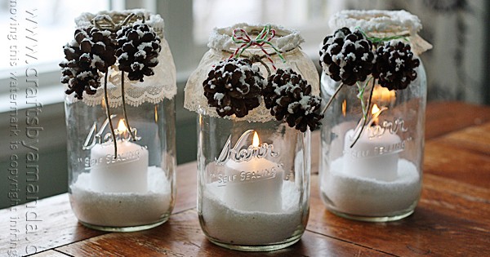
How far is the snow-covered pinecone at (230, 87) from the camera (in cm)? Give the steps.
Endpoints: (202, 86), (264, 86)
Actual span ≈ 4.8 cm
Span in the image = 264 - 202 = 62 px
Focal length ≈ 1090 px
Depth = focal length * actual span / span in the image = 1090 * 4.8 / 62 = 84.4 cm
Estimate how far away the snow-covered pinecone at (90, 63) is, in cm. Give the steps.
Endpoints: (81, 28), (81, 99)
Actual span ≈ 5.7 cm
Span in the image = 99 - 28 = 71 px
Depth = focal length * actual span / span in the image = 1090 * 5.7 / 71 = 87.5 cm
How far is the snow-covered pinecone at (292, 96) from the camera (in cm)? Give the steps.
Endpoints: (291, 69), (292, 127)
Actual span ≈ 4.5 cm
Span in the image = sqrt((292 - 291)^2 + (127 - 69)^2) = 58 px
Depth = focal length * actual span / span in the image = 1090 * 4.5 / 58 = 84.6 cm
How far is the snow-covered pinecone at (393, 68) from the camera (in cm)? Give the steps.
Endpoints: (395, 40), (395, 90)
Actual span ≈ 4.2 cm
Span in the image = 90 - 40 = 50 px
Depth = focal length * actual span / span in the image = 1090 * 4.2 / 50 = 91.6 cm
